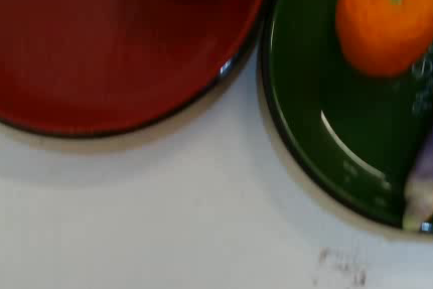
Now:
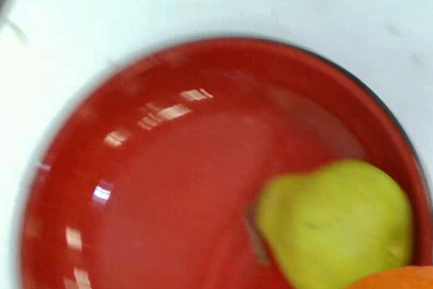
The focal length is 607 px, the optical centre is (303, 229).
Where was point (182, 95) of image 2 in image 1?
out of view
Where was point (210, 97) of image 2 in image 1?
out of view
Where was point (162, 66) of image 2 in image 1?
out of view
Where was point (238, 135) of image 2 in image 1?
out of view
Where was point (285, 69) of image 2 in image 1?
out of view
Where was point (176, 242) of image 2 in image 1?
out of view
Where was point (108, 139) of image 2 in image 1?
out of view
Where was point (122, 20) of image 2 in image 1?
out of view
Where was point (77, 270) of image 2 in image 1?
out of view
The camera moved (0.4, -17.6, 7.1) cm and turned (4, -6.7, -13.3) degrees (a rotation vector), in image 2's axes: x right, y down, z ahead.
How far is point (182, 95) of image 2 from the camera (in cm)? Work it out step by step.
Match in image 1: out of view, so can't triangulate
Estimated depth ≈ 39.5 cm
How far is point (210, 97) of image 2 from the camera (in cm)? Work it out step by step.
Match in image 1: out of view, so can't triangulate
Estimated depth ≈ 39.3 cm
